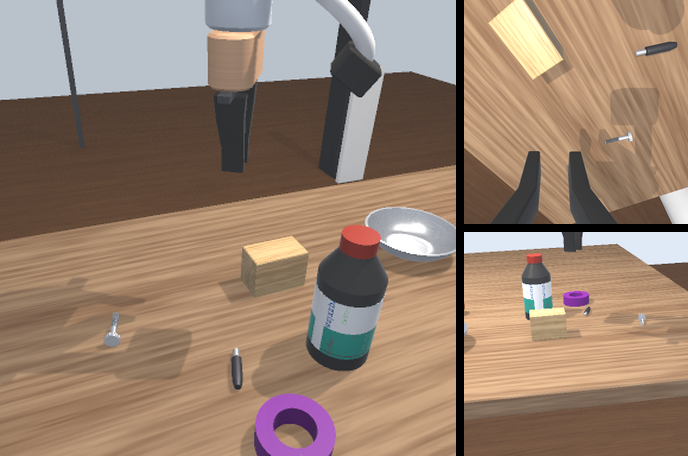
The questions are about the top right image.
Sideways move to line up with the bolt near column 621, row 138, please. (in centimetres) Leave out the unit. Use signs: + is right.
9.2
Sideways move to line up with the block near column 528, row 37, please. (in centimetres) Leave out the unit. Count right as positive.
-2.4
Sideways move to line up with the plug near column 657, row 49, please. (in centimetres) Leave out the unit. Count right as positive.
10.7
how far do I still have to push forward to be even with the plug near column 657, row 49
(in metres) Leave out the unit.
0.136
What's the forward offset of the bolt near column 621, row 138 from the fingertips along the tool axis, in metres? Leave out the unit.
0.135
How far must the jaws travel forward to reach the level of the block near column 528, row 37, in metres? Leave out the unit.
0.103
